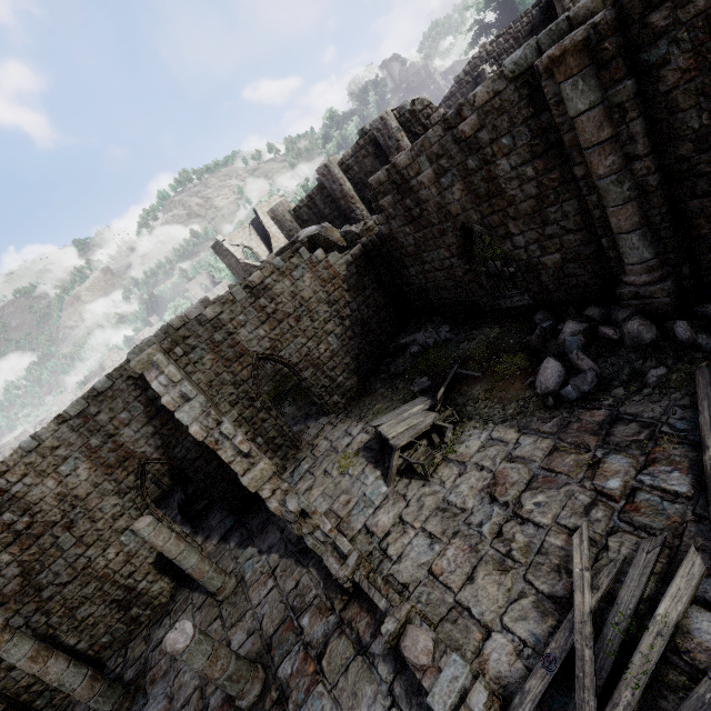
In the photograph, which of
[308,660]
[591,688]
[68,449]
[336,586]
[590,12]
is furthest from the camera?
[68,449]

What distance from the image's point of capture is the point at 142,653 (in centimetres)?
1078

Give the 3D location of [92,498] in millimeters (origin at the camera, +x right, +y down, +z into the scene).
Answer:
(-8390, 4558, 11352)

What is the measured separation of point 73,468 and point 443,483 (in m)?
11.2

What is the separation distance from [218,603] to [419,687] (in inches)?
279

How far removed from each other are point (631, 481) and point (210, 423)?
8571 mm

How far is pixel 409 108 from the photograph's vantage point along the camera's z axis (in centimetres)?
1914

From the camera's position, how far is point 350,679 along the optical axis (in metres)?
6.52

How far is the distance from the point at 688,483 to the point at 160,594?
1512 cm

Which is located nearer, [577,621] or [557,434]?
[577,621]

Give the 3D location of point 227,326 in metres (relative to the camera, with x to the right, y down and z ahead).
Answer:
(-4.72, -1.08, 13.08)

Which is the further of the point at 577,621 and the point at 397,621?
the point at 397,621

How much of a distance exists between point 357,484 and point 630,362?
7.78 m

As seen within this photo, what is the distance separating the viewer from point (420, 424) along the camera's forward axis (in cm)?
1045

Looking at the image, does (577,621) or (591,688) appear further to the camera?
(577,621)

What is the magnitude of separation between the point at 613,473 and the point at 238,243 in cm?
3556

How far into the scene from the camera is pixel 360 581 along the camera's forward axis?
7418mm

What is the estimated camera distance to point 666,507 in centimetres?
572

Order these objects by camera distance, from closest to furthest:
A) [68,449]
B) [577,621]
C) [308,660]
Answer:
[577,621]
[308,660]
[68,449]

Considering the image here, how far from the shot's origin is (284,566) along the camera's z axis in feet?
32.7

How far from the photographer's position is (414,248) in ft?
44.4

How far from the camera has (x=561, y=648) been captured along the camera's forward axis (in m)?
5.02

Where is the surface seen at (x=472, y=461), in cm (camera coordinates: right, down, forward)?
(293, 265, 888)
